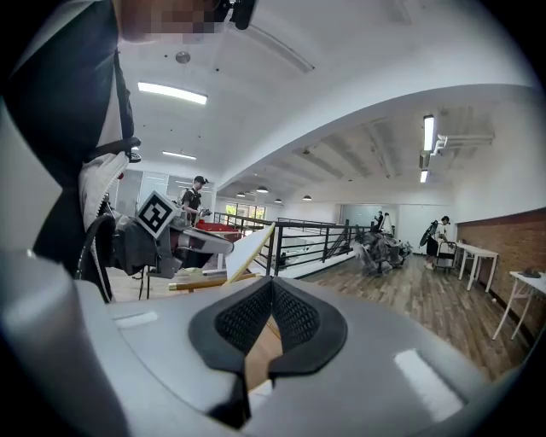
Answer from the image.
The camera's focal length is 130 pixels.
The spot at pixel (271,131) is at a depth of 7.0 feet.
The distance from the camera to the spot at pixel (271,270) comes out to 6.9 feet.
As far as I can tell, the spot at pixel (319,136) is 4.6 feet from the camera.
